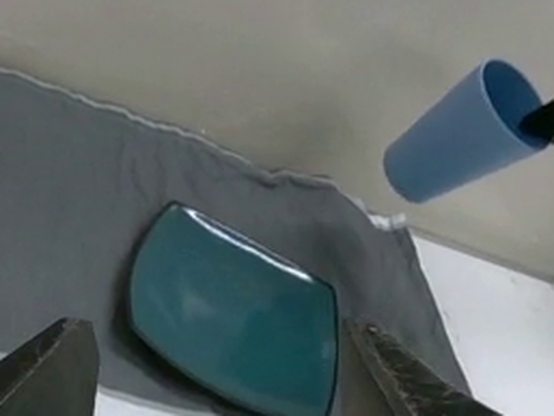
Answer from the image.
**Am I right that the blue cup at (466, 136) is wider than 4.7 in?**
no

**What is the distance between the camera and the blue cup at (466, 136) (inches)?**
26.2

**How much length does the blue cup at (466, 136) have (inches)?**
5.5

